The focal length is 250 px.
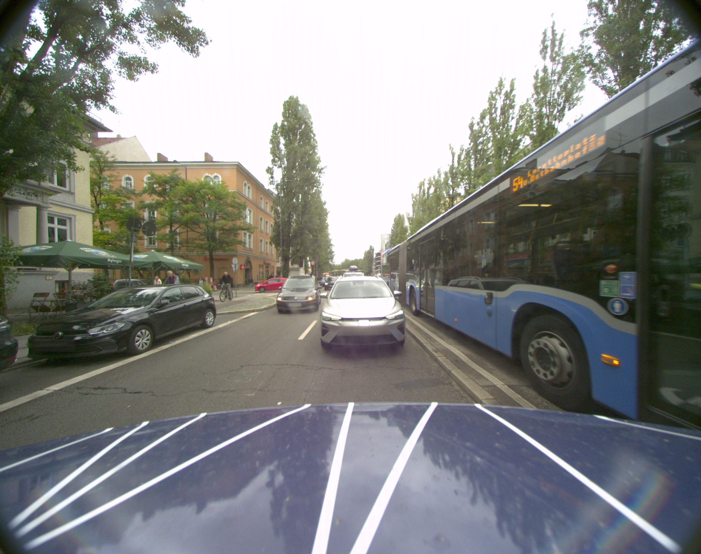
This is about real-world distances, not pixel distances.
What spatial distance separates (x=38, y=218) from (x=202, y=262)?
21.4 m

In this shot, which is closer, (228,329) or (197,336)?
(197,336)

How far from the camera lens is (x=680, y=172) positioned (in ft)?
7.29

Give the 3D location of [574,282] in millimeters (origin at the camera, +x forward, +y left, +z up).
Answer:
(2266, -2046, -27)

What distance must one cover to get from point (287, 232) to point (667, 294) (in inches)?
1330

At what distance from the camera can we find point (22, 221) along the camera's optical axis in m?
11.9

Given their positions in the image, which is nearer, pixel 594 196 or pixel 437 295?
pixel 594 196

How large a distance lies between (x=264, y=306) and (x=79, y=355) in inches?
355

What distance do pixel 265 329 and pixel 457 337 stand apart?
19.4 ft

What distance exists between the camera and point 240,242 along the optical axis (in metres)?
30.7

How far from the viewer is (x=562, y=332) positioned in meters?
2.31

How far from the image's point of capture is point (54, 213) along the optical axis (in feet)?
43.4

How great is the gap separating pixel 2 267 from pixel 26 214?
914 cm

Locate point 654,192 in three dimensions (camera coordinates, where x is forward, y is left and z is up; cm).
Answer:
(312, -383, 110)

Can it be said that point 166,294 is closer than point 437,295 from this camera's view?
No

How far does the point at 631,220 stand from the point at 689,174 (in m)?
1.40

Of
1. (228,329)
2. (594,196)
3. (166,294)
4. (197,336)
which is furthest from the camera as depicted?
(228,329)

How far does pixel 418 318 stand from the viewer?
8.64 meters

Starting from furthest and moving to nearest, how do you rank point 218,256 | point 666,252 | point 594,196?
point 218,256, point 666,252, point 594,196

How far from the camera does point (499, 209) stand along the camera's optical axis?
11.2ft

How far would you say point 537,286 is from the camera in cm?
285

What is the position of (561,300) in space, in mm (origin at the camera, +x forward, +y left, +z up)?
(2322, -1980, -199)

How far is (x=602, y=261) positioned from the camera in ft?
6.45
